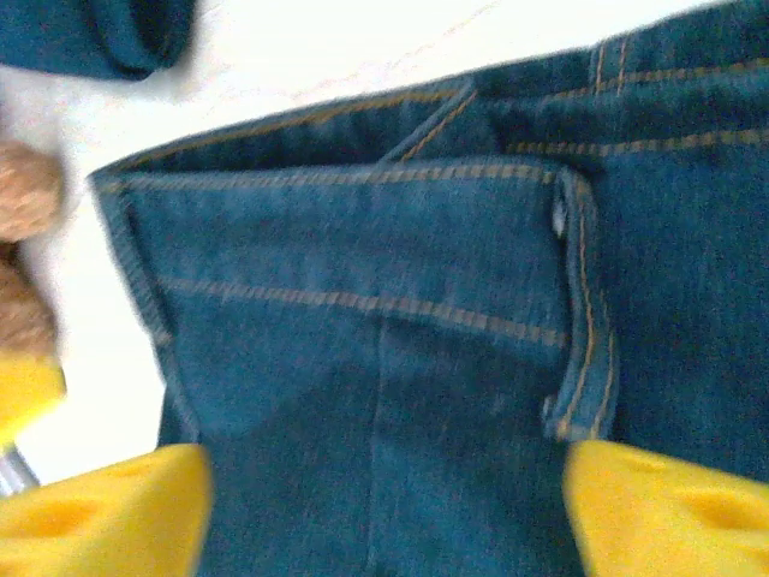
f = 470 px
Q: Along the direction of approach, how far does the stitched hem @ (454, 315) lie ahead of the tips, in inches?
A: 1.5 in
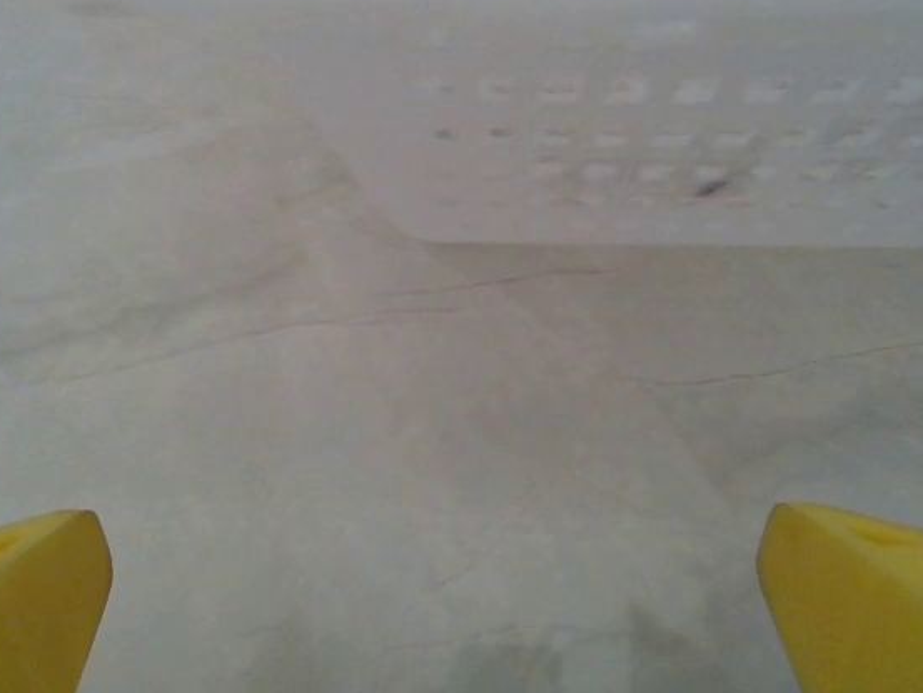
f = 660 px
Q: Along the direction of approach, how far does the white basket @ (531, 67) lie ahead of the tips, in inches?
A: 1.1 in
